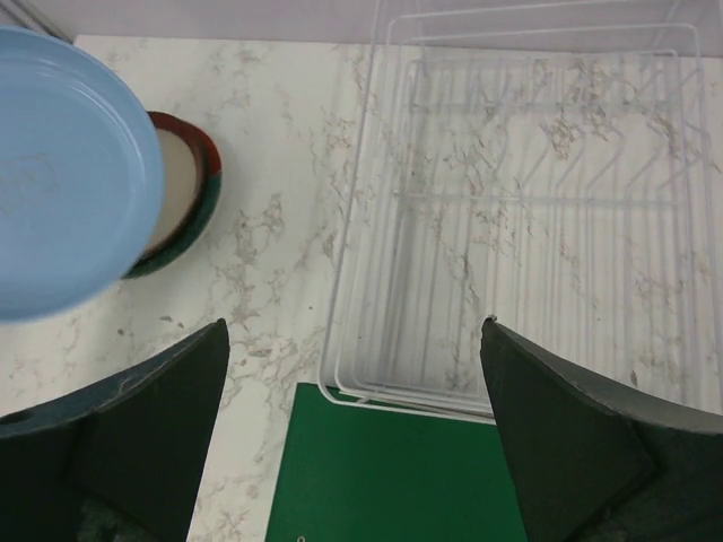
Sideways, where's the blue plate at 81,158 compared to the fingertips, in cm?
Left: 21.0 cm.
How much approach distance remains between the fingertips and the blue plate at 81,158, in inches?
8.1 in.
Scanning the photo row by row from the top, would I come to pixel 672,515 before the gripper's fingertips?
No.
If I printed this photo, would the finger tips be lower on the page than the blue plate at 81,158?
Yes.
